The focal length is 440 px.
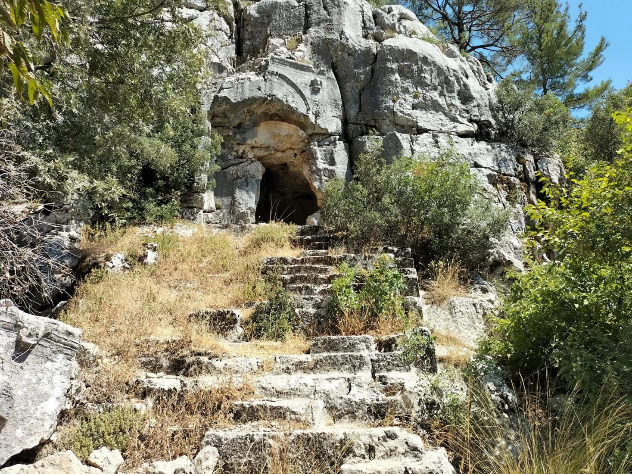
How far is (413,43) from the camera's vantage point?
12.9 meters

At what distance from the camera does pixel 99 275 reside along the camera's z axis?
7.15m

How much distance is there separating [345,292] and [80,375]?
330cm

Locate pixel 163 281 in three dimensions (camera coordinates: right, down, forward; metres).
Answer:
(-2.55, 0.74, 7.34)

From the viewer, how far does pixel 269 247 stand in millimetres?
8828

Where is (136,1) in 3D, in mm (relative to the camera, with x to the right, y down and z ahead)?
(-3031, -3982, 7414)

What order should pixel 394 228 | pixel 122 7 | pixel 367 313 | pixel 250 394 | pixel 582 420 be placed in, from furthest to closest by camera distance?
pixel 394 228, pixel 122 7, pixel 367 313, pixel 250 394, pixel 582 420

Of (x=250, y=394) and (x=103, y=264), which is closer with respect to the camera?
(x=250, y=394)

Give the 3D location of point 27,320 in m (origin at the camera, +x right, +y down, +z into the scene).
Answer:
(-2.53, 0.74, 3.85)

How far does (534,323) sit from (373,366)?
1.81 metres

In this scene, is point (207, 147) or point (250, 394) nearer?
point (250, 394)

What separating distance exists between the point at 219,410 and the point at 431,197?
627cm

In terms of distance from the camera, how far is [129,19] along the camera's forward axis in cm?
747

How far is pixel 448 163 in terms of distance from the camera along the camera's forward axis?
935cm

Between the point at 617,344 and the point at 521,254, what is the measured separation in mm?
5571

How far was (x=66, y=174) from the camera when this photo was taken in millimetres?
6477

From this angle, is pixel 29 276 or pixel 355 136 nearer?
pixel 29 276

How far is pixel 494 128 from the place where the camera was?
12430mm

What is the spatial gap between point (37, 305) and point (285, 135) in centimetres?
786

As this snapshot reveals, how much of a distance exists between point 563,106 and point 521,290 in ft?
34.1

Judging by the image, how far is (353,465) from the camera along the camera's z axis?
323 centimetres

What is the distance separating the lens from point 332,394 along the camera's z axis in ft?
13.9

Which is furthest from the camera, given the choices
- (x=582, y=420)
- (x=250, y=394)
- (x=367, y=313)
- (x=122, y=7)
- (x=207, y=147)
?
(x=207, y=147)
